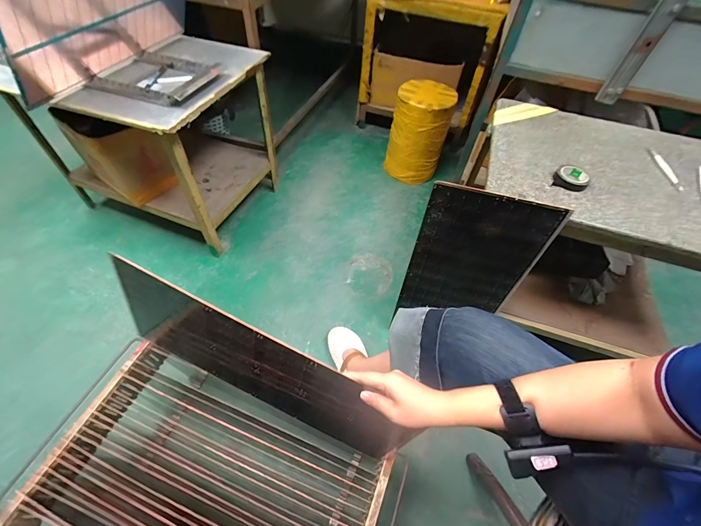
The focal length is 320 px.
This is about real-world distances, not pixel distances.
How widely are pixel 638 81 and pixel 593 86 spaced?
0.096 meters

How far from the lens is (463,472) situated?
76.6 centimetres

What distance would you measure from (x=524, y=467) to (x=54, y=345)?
3.884ft

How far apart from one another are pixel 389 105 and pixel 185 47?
2.825 ft

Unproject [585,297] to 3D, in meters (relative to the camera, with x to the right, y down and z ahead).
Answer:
(0.647, 0.094, 0.892)

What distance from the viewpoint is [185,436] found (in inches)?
22.55

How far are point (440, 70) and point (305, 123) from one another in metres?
0.658

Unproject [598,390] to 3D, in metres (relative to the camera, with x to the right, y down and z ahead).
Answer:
(0.257, 0.132, 0.335)

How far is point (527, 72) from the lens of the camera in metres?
0.848

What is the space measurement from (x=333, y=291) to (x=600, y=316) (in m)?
0.749

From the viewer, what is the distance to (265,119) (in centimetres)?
106.4

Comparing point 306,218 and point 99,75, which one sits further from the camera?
point 306,218

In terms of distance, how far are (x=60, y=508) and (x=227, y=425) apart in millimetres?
262

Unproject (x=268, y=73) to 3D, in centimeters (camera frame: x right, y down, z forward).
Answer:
(-47.4, -110.3, 188.1)

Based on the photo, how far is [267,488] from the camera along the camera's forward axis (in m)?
0.536

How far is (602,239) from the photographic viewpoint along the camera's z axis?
0.600 meters

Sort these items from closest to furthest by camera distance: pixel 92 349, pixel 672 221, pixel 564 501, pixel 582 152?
1. pixel 564 501
2. pixel 672 221
3. pixel 582 152
4. pixel 92 349

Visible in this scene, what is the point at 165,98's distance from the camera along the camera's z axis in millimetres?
720

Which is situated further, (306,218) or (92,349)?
(306,218)

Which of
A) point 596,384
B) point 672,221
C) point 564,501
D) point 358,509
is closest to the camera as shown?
point 596,384

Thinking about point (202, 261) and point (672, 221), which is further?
point (202, 261)

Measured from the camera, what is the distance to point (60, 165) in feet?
3.480

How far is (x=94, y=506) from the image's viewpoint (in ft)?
1.677
